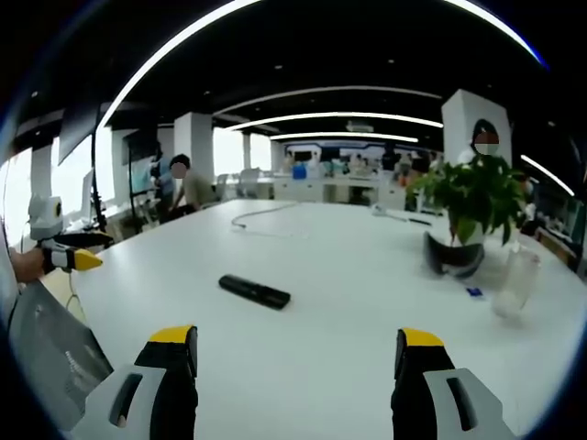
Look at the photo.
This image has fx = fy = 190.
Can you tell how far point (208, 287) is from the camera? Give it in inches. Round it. 14 in
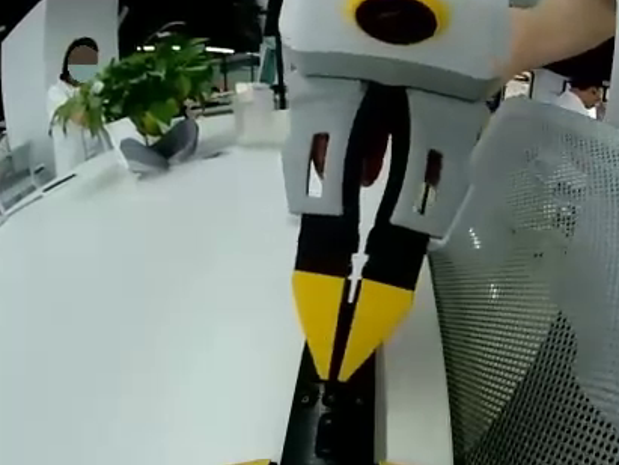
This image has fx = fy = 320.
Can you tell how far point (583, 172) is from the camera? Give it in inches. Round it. 6 in
